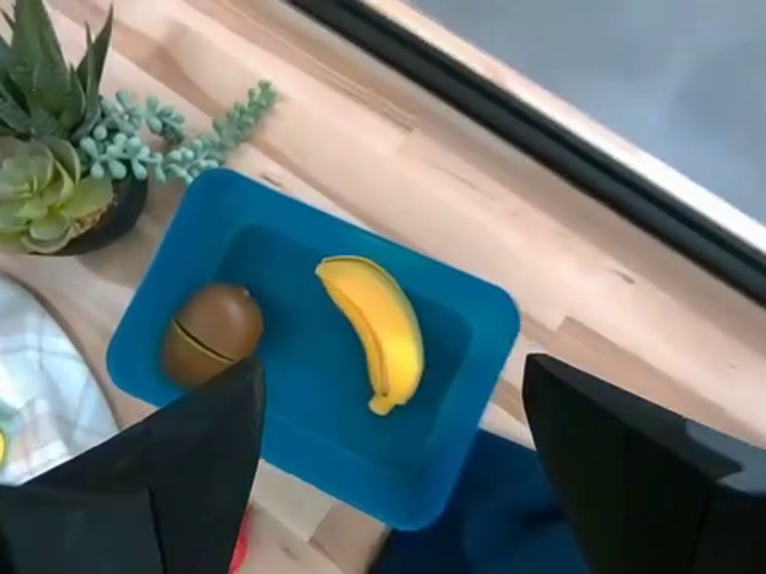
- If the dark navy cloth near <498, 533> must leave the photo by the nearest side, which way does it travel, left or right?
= right
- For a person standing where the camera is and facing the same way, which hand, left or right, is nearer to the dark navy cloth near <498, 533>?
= right
